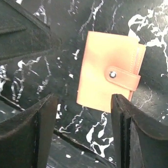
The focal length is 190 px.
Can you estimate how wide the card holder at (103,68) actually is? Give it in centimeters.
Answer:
Roughly 8.1 centimeters
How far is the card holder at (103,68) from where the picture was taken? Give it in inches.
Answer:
Roughly 10.3 inches
